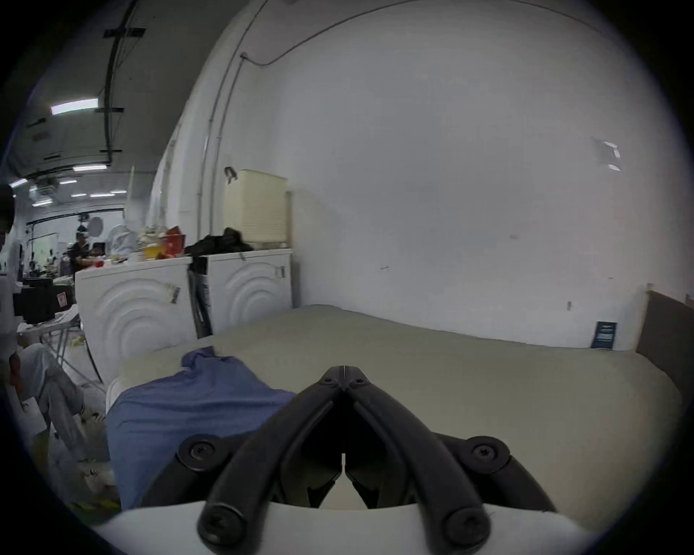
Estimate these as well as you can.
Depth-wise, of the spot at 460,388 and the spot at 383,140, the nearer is the spot at 460,388.
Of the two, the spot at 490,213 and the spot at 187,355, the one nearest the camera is the spot at 187,355.
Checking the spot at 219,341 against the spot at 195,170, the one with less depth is the spot at 219,341.
